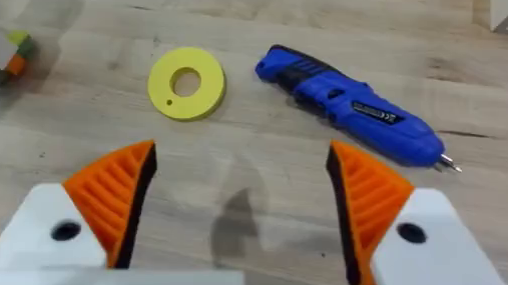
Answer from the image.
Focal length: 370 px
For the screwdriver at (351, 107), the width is 49 mm.
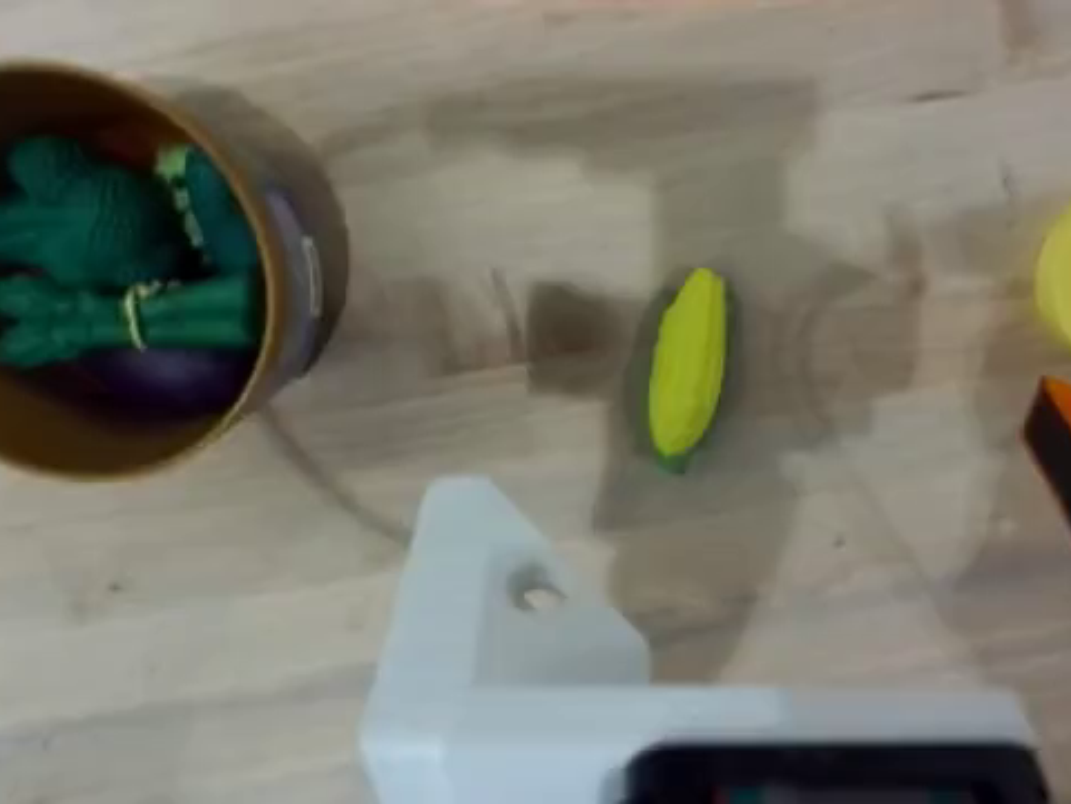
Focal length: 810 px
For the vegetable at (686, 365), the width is 35 mm.
